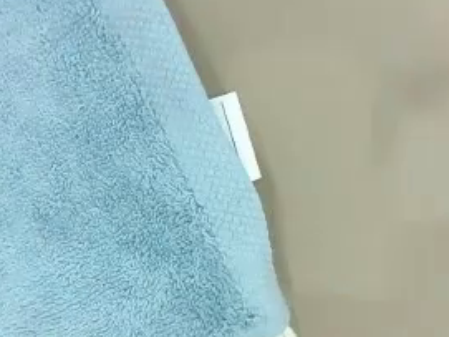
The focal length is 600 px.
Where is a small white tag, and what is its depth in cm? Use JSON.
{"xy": [227, 107], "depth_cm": 19.5}
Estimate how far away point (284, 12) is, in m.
0.191
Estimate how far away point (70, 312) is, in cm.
20.5
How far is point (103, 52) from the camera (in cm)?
18.8
